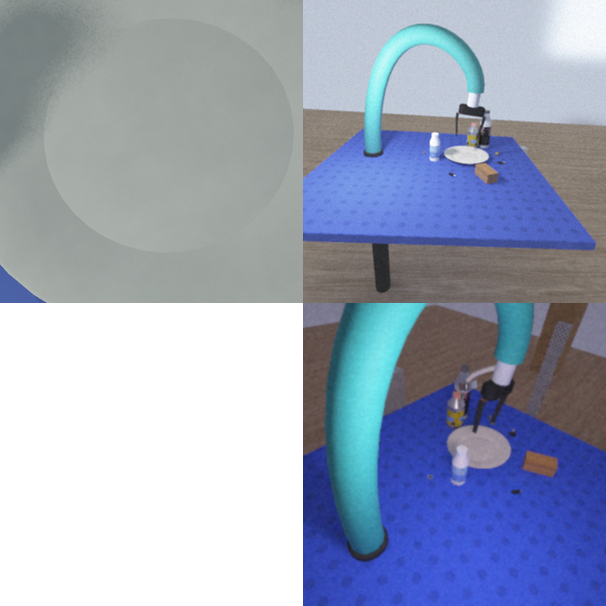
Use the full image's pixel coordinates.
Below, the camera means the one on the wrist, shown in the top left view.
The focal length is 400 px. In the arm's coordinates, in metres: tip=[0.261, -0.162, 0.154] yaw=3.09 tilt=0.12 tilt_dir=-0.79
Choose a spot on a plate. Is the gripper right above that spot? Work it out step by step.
Plate: at (166, 146)
Where the gripper would land: (151, 160)
Error right in the image ≈ 0.008 m
Error up in the image ≈ 0.008 m
Image right, in the arm's axes = (cos(yaw), sin(yaw)) = (cos(3.09), sin(3.09)) = (-0.999, 0.052)
Image up, in the arm's axes = (-sin(yaw), cos(yaw)) = (-0.052, -0.999)
Move = error right * image right + error up * image up = 0.008 * (-0.999, 0.052) + 0.008 * (-0.052, -0.999) = (-0.008, -0.008) m
New position = tip + move = (0.261, -0.162) + (-0.008, -0.008) = (0.253, -0.170) m
Distance to move = sqrt((-0.008)^2 + (-0.008)^2) = 0.011 m
Lined up (within 0.02 m)? 0.011 < 0.02, so yes
